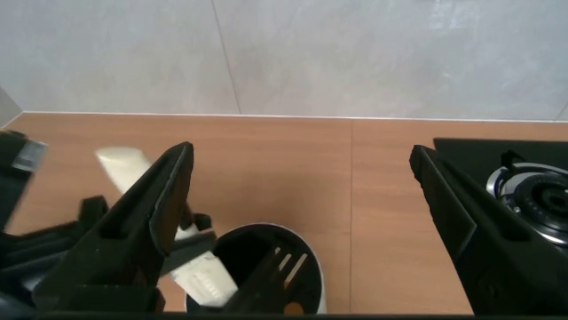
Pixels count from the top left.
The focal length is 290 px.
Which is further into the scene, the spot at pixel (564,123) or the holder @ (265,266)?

The spot at pixel (564,123).

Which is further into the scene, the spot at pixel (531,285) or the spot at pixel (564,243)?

The spot at pixel (564,243).

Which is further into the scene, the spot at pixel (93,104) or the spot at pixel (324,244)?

The spot at pixel (93,104).

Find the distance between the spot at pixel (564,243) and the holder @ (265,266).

About 49.9 cm.

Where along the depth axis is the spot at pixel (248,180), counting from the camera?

About 69.7 cm.

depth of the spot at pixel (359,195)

About 62.4 cm.

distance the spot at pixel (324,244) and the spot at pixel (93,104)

About 84.2 cm.

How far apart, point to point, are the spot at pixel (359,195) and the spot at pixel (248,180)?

About 26.2 cm.

